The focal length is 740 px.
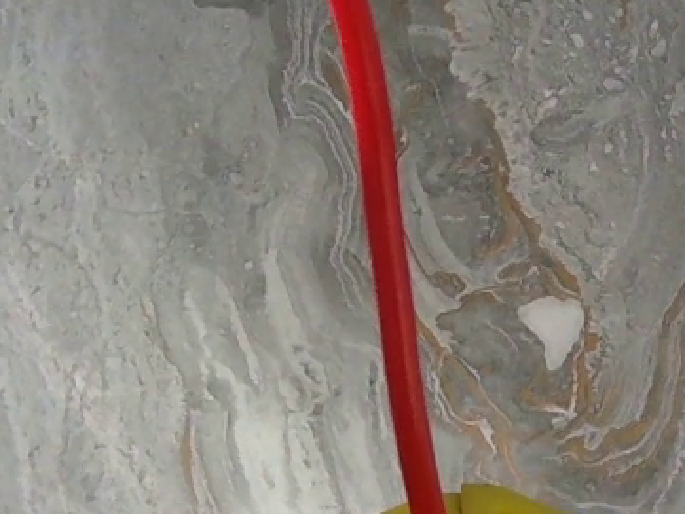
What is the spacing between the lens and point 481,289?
8.36 inches

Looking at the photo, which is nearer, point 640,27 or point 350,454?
point 640,27

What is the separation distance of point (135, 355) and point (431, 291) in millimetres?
86

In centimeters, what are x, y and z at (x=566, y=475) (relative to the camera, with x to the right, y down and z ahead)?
(6.7, 6.6, 21.8)

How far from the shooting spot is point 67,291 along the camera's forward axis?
0.220 metres

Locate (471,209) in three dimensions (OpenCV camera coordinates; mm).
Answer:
(37, -14, 210)

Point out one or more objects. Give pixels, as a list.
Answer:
- red cable (384,207)

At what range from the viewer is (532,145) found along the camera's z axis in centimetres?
20.6

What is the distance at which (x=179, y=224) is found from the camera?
8.48 inches

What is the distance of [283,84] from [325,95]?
12 mm

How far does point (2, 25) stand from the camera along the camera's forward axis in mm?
212

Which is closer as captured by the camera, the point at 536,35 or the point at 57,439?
the point at 536,35

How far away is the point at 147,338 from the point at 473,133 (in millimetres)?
109

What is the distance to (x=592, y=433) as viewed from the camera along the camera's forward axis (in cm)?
21.5

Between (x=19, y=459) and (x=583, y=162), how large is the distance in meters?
0.183

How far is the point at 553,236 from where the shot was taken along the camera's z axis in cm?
20.9

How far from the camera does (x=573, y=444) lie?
0.216m
